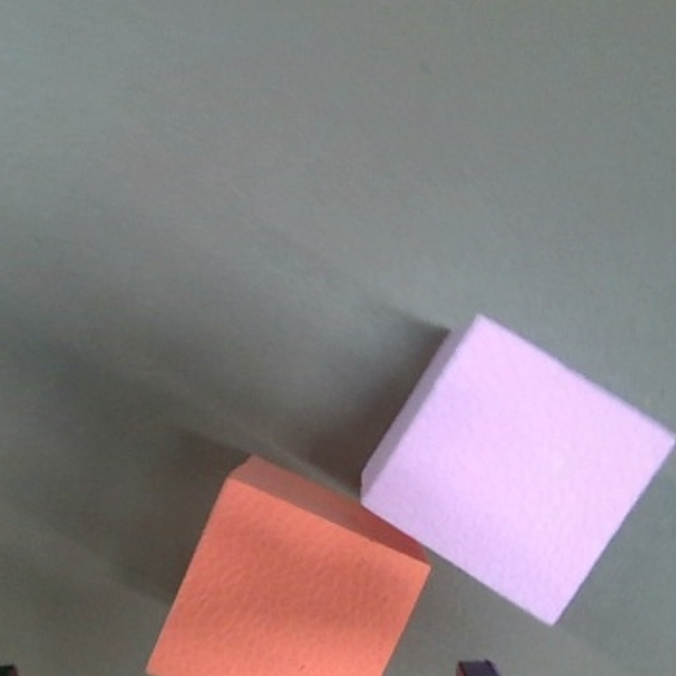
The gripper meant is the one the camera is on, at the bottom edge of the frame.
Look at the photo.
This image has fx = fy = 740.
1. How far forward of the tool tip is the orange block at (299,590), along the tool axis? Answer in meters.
0.037 m
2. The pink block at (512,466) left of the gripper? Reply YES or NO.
NO
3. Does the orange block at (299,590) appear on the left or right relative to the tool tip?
Right
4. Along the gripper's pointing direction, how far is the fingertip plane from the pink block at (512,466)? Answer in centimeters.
3.5 cm
